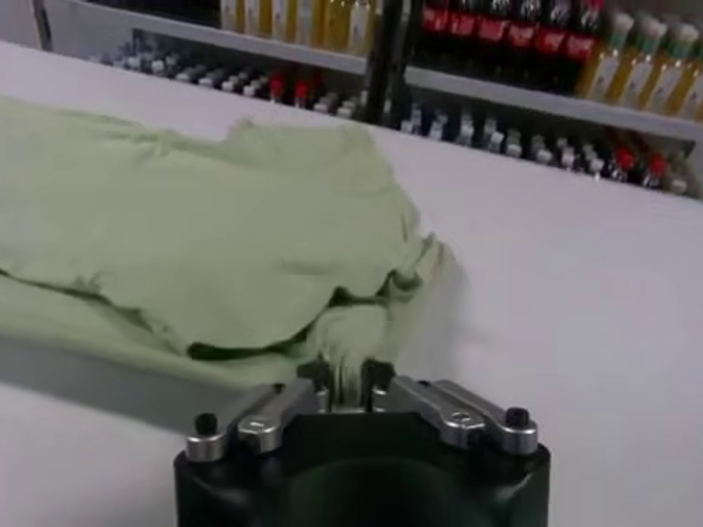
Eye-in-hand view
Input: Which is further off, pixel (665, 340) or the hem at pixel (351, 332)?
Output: That would be pixel (665, 340).
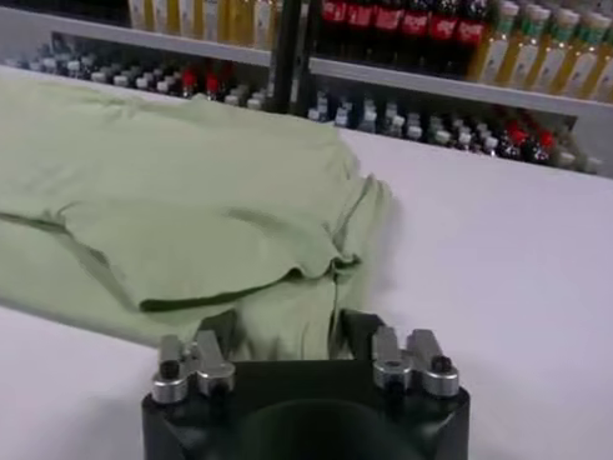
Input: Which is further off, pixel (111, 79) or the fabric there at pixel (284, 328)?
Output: That would be pixel (111, 79).
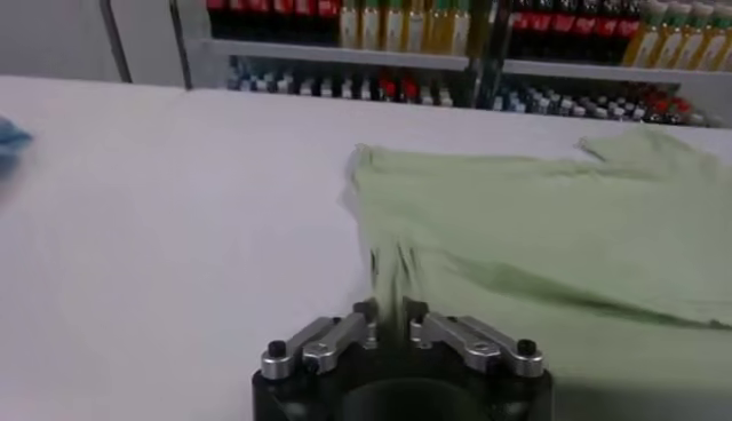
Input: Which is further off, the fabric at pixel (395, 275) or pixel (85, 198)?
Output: That would be pixel (85, 198).
